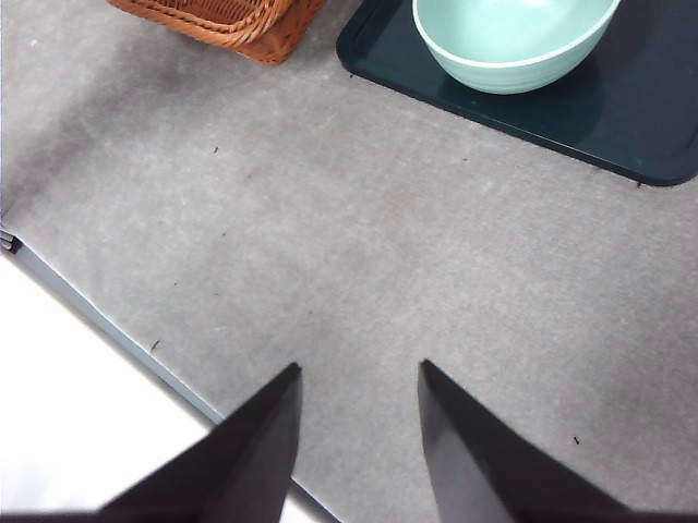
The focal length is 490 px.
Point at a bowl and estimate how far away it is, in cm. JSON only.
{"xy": [500, 46], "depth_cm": 34.3}
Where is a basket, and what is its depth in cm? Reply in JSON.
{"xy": [263, 29], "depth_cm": 34.3}
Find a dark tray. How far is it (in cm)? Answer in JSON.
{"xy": [622, 113], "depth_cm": 30.1}
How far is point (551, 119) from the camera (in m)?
0.31
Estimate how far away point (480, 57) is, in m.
0.34
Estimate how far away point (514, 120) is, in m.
0.32
